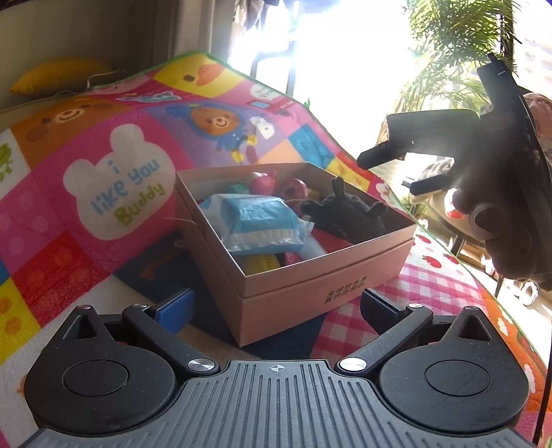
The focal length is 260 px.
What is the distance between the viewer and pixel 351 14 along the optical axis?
5.346ft

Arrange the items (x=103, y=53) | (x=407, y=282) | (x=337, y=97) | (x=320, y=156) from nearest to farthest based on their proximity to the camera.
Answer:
(x=407, y=282)
(x=320, y=156)
(x=103, y=53)
(x=337, y=97)

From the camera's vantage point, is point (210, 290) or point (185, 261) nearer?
point (210, 290)

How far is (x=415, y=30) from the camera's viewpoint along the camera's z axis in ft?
3.726

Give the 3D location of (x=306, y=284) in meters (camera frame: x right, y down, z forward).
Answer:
(0.020, 0.039, 0.175)

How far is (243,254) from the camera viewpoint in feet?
0.607

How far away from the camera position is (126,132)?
302 mm

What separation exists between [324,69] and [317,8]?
2.281 feet

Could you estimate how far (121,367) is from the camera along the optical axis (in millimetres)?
52

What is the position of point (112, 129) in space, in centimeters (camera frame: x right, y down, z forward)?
(-23.1, -13.9, 29.2)

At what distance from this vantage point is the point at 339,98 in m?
2.144

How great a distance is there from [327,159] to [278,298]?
0.438 metres

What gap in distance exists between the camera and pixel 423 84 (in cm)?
130.3

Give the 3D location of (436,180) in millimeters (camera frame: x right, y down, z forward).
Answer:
(168, -50, 232)

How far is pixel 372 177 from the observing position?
0.575 metres

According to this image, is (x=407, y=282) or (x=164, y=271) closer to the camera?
(x=164, y=271)

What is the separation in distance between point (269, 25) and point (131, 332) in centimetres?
329.1

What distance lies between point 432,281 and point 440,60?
5.531ft

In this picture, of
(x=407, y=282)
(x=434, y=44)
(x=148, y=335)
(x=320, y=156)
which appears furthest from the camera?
(x=434, y=44)

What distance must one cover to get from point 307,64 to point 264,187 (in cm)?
255.1

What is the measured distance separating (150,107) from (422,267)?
0.466 metres

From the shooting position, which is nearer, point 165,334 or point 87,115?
point 165,334

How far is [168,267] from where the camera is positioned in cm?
24.5
